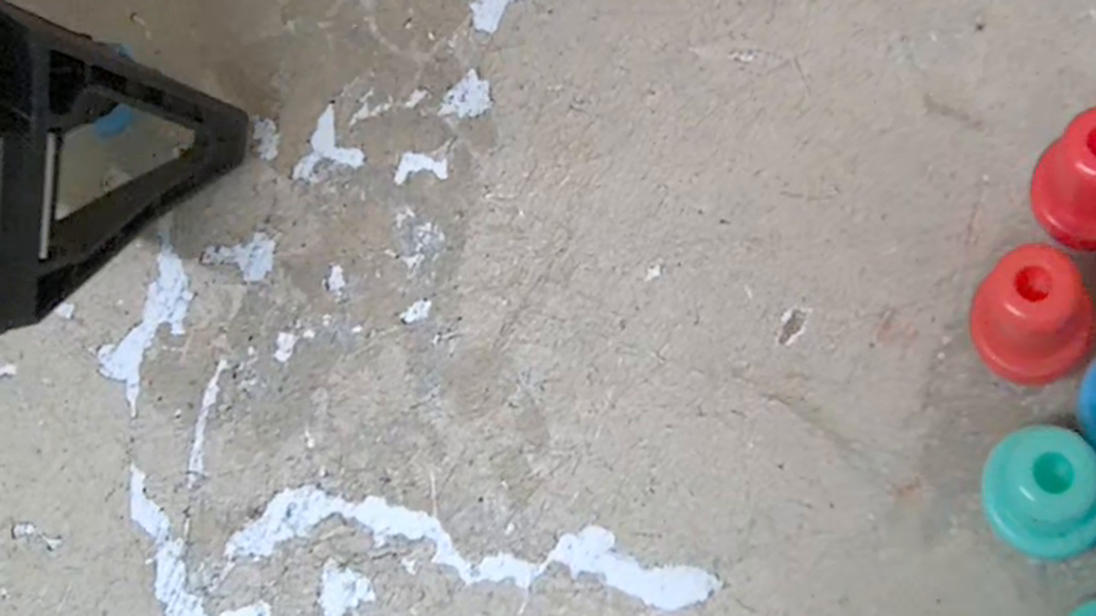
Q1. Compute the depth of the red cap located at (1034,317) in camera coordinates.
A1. 23 cm

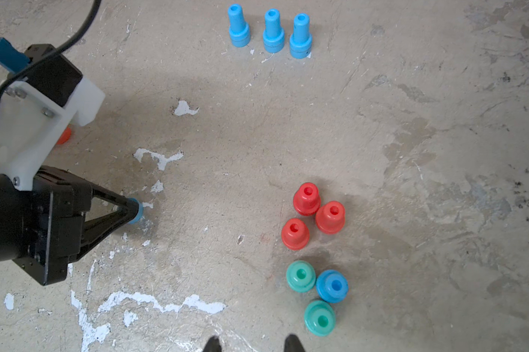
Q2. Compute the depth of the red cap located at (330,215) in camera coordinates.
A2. 21 cm

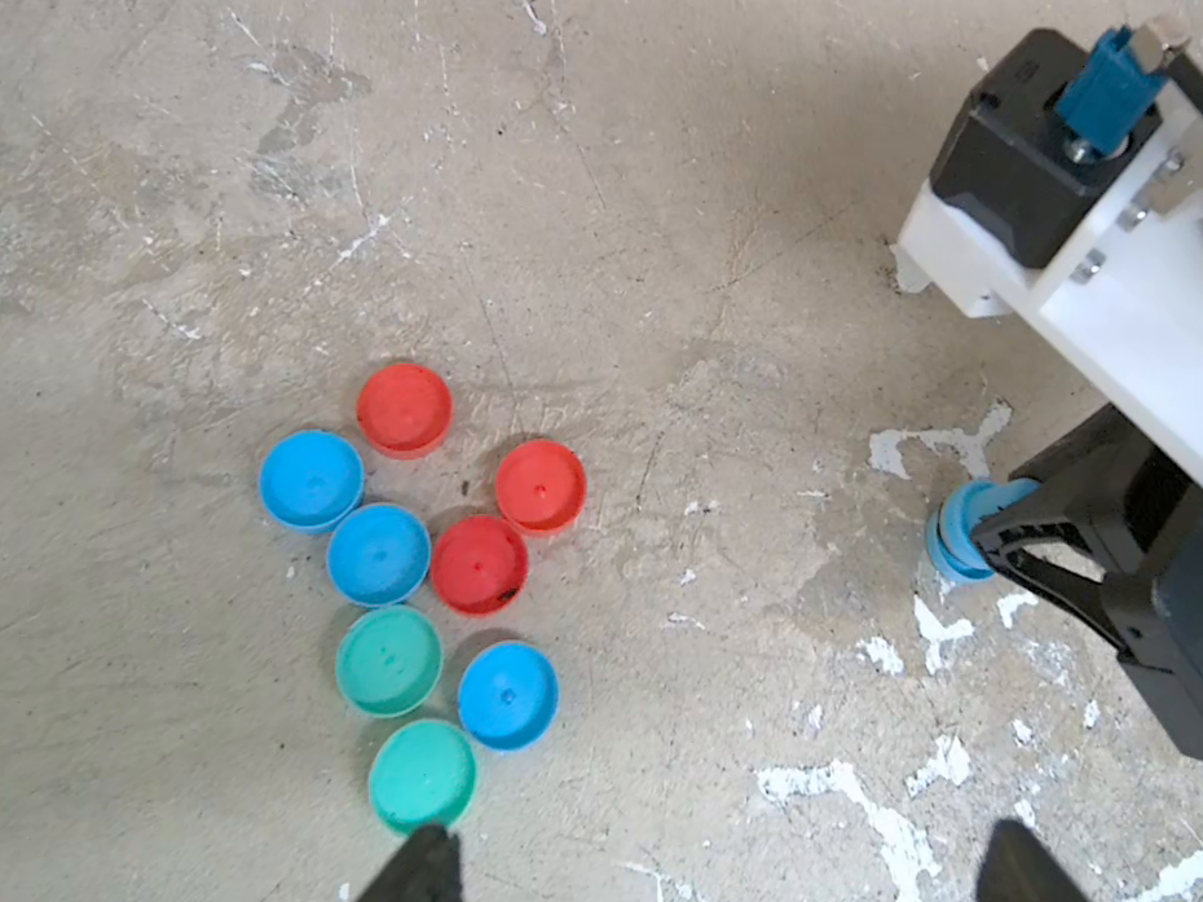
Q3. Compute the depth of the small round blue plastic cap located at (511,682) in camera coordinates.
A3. 23 cm

